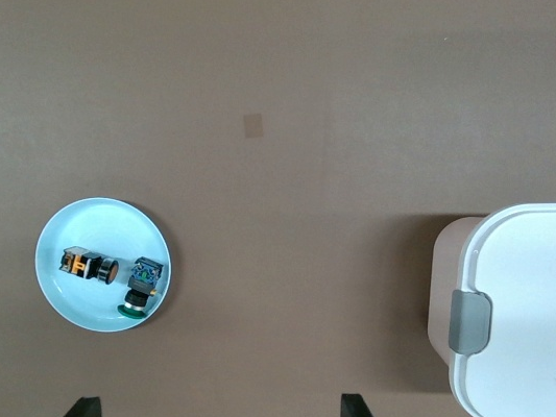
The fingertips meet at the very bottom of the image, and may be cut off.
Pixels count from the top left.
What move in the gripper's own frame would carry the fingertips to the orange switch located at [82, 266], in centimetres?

left by 20.7, up by 1.0 and forward by 36.3

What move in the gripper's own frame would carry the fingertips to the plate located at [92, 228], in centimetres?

left by 20.6, up by 5.8 and forward by 39.5

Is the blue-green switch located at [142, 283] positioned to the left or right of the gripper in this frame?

left

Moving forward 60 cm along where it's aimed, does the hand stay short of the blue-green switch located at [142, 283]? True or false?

False

